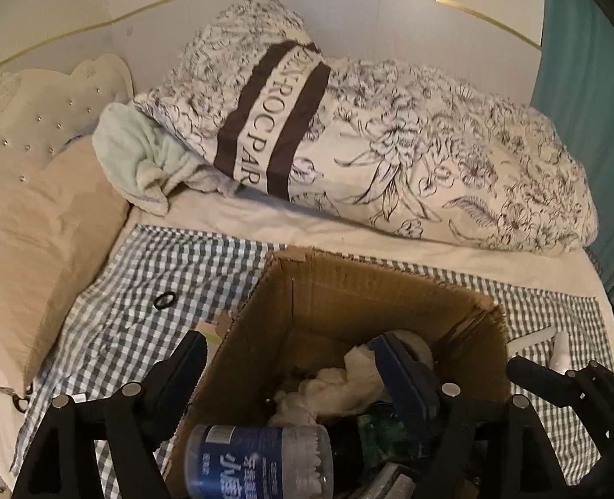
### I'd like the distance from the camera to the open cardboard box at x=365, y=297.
Looks like 25.9 centimetres.

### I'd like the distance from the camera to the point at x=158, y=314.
Looks like 33.8 centimetres.

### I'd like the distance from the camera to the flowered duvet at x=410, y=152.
Looks like 41.2 centimetres.

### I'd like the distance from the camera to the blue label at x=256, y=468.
Looks like 11.2 centimetres.

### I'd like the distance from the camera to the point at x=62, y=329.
Looks like 27.1 centimetres.

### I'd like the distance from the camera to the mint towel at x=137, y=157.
Looks like 44.8 centimetres.

